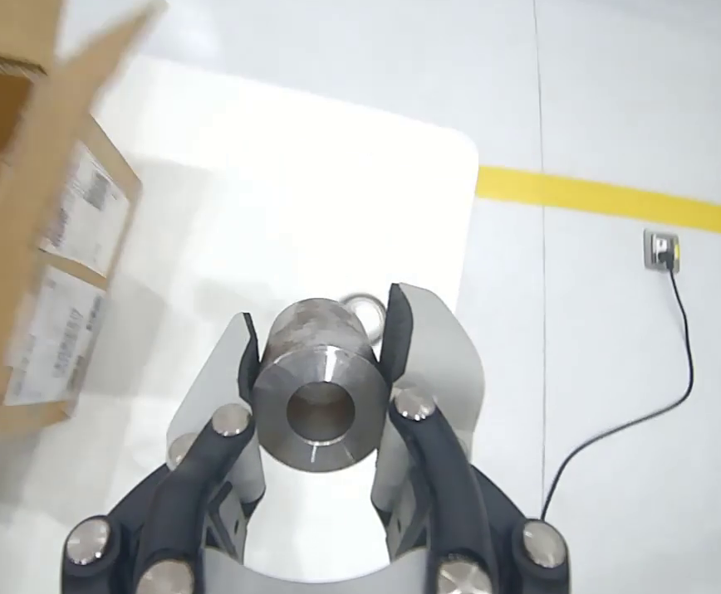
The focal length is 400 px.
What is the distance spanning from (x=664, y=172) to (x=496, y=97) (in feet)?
1.835

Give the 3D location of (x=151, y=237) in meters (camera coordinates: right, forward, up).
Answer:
(-0.199, 0.373, 0.054)

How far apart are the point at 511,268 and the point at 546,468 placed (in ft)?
1.476

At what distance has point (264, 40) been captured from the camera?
105.6cm

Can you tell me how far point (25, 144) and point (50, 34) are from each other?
71mm

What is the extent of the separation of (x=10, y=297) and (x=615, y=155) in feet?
4.624

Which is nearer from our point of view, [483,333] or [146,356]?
[146,356]

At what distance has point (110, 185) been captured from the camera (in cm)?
31.6

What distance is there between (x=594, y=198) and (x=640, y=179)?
25.4cm

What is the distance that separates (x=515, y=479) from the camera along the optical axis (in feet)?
2.893

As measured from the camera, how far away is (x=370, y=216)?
41.3 centimetres

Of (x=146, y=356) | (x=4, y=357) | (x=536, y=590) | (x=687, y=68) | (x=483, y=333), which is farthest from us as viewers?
(x=687, y=68)

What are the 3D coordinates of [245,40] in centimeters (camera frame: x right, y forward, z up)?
(-30.9, 104.5, 68.6)

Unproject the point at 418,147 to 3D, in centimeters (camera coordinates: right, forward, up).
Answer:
(6.2, 43.4, 15.8)

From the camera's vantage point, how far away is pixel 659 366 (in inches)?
39.15

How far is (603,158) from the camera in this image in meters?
1.169

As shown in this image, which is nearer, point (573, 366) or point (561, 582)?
point (561, 582)

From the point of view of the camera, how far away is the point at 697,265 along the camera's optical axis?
42.30 inches

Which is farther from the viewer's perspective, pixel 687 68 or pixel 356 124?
pixel 687 68

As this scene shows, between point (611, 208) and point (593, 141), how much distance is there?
0.248 meters

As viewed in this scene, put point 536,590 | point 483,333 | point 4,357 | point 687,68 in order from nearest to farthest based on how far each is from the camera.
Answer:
point 536,590 → point 4,357 → point 483,333 → point 687,68

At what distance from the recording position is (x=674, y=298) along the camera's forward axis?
1.040 metres

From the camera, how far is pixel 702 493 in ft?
3.153
